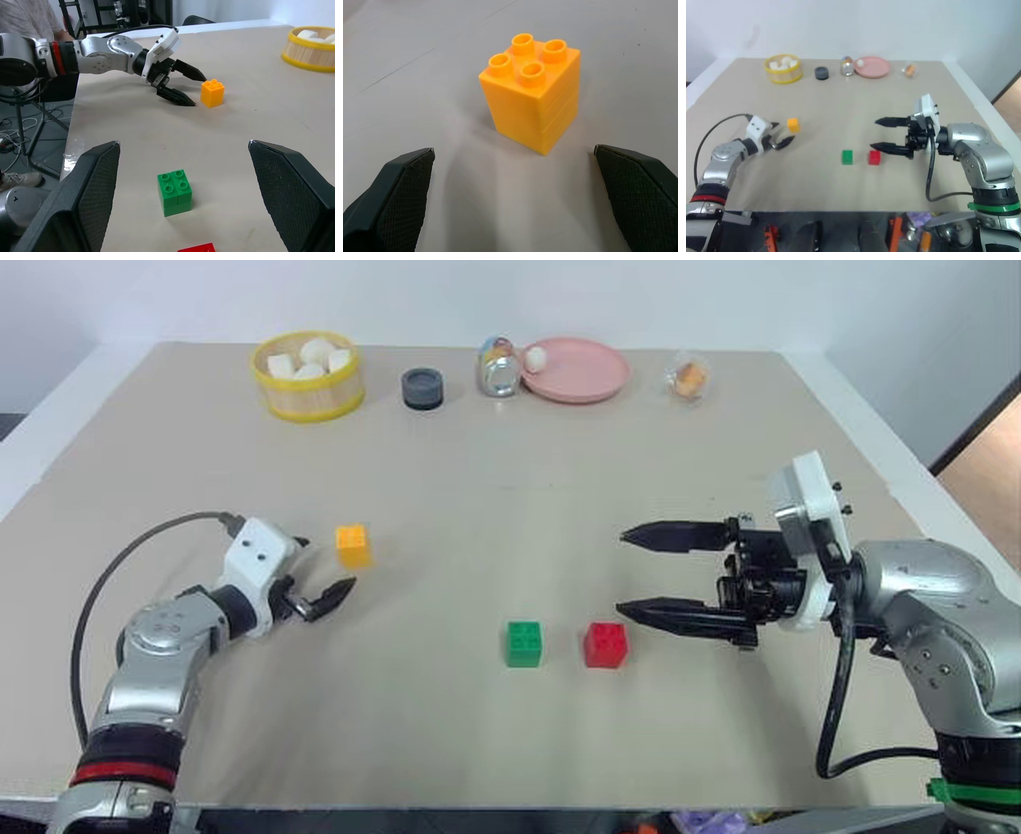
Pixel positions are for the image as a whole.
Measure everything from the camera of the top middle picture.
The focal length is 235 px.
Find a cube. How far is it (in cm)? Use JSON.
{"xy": [533, 92], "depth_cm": 8.2}
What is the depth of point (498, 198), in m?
0.099
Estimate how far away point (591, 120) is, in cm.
11.2
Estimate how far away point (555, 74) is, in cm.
8.5
